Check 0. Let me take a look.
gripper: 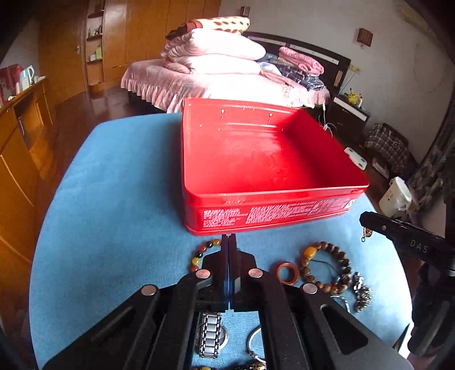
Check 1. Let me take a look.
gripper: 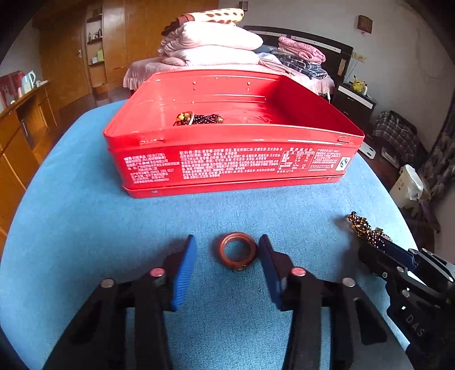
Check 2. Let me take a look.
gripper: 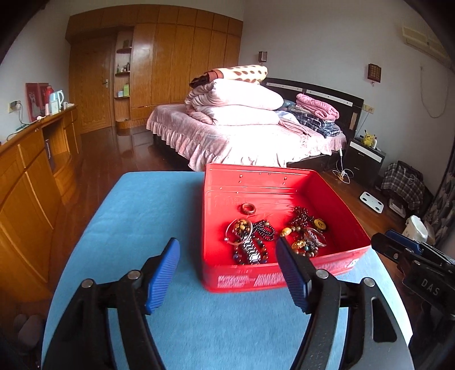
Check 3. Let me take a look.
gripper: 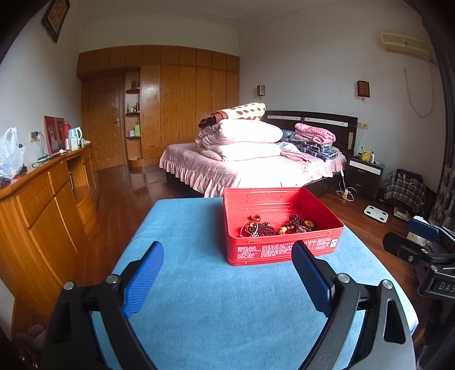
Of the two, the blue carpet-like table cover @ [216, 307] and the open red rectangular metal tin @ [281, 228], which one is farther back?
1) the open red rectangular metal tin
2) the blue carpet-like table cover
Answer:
1)
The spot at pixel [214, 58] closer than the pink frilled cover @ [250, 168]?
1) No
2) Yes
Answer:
1)
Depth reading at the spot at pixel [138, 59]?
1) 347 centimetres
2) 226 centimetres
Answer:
2)
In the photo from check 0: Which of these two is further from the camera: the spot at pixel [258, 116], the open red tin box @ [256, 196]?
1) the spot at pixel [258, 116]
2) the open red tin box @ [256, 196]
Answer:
1)
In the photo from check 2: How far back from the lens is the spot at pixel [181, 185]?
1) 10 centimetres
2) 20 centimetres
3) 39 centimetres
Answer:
3)
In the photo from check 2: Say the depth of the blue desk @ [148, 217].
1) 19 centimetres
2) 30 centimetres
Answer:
2)
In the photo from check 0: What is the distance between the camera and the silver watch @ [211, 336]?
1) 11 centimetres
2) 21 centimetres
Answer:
1)
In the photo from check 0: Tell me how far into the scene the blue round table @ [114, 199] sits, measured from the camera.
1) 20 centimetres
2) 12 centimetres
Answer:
1)
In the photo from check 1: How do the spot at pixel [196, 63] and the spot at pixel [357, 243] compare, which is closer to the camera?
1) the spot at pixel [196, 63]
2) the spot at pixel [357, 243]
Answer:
2)
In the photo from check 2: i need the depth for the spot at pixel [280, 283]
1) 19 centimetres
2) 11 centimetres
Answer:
1)
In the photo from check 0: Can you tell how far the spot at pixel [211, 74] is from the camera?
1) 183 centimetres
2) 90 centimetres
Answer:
2)
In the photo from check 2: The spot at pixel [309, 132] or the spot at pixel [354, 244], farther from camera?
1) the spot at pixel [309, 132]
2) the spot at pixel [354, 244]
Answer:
1)
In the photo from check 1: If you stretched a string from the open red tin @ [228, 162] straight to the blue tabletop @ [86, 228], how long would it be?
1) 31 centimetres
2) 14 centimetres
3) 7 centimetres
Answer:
2)
